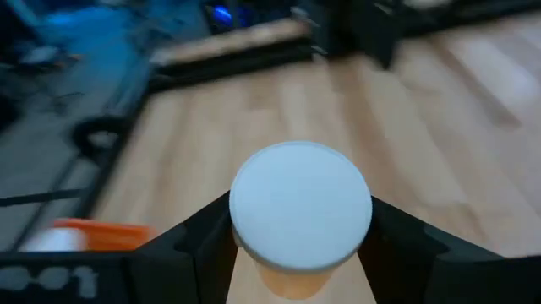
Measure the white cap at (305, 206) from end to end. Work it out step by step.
Actual size ≈ 4.3 cm
Edge pixels: (230, 206), (371, 206)
Size in the image = 371 − 230 = 141 px
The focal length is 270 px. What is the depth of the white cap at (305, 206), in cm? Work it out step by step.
Distance = focal length × actual size ÷ size in the image = 270 × 4.3 ÷ 141 = 8.2 cm
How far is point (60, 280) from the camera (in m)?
0.04
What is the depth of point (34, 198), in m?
1.68
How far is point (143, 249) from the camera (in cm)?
6.2
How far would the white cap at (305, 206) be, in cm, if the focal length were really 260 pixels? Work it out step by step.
Distance = focal length × actual size ÷ size in the image = 260 × 4.3 ÷ 141 = 7.9 cm
